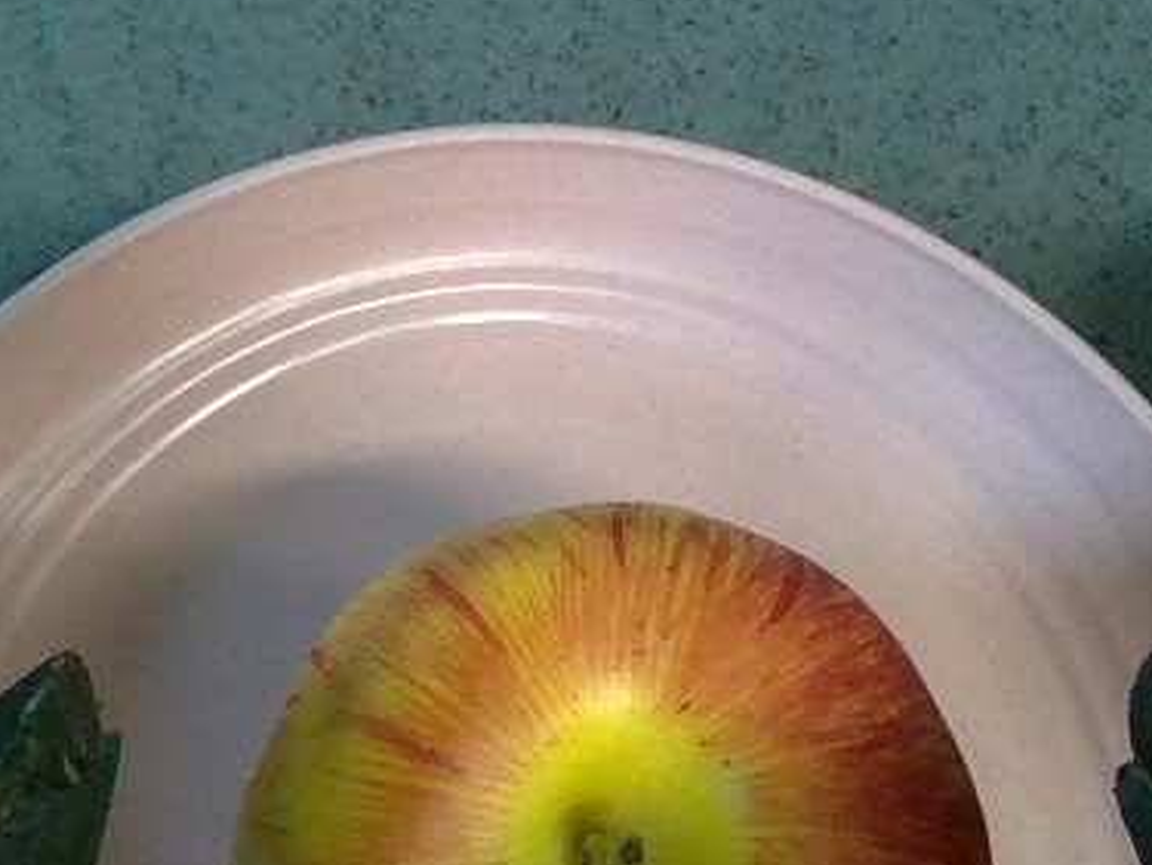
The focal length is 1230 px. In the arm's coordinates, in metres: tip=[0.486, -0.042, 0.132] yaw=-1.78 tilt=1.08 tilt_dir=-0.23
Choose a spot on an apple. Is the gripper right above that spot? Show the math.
Apple: at (608, 841)
Going straight down, the gripper lands at: (582, 689)
Error right in the picture ≈ 0.002 m
Error up in the picture ≈ -0.012 m
Picture right, in the arm's axes = (cos(yaw), sin(yaw)) = (cos(-1.78), sin(-1.78)) = (-0.208, -0.978)
Picture up, in the arm's axes = (-sin(yaw), cos(yaw)) = (0.978, -0.208)
Move = error right × picture right + error up × picture up = 0.002 × (-0.208, -0.978) + (-0.012) × (0.978, -0.208) = (-0.012, 0.001) m
New position = tip + move = (0.486, -0.042) + (-0.012, 0.001) = (0.474, -0.041) m
Distance to move = √((-0.012)² + 0.001²) = 0.012 m
Lined up (within 0.02 m)? 0.012 < 0.02, so yes
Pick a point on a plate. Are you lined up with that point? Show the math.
Plate: at (515, 318)
Going straight down, the gripper lands at: (582, 689)
Error right in the picture ≈ -0.001 m
Error up in the picture ≈ 0.080 m
Picture right, in the arm's axes = (cos(yaw), sin(yaw)) = (cos(-1.78), sin(-1.78)) = (-0.208, -0.978)
Picture up, in the arm's axes = (-sin(yaw), cos(yaw)) = (0.978, -0.208)
Move = error right × picture right + error up × picture up = -0.001 × (-0.208, -0.978) + 0.080 × (0.978, -0.208) = (0.078, -0.016) m
New position = tip + move = (0.486, -0.042) + (0.078, -0.016) = (0.564, -0.058) m
Distance to move = √(0.078² + (-0.016)²) = 0.080 m
Lined up (within 0.02 m)? 0.080 ≥ 0.02, so no
